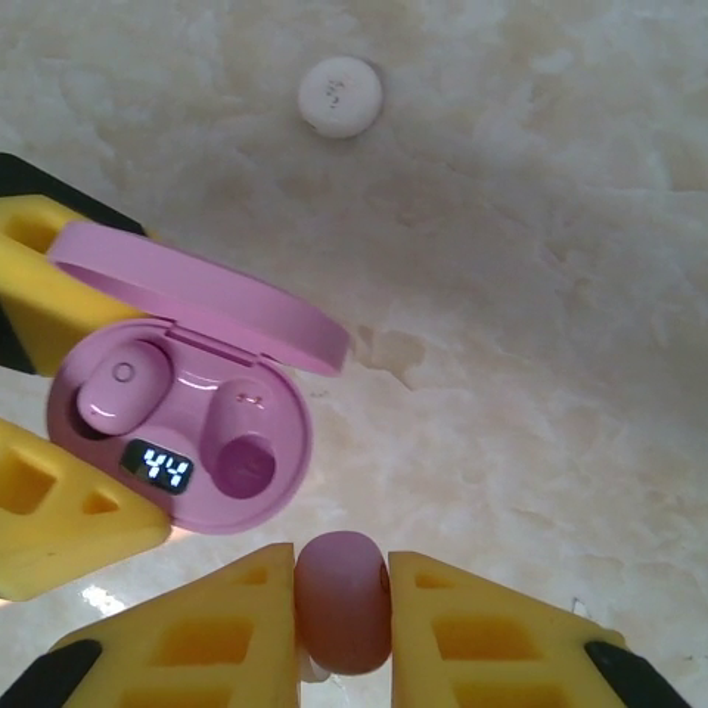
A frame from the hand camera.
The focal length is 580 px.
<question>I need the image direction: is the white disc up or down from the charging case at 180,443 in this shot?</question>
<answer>up</answer>
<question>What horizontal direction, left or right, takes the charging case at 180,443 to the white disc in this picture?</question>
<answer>right</answer>
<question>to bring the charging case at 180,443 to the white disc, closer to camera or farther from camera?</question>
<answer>farther</answer>
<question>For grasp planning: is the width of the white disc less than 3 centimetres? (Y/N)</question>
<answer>N</answer>
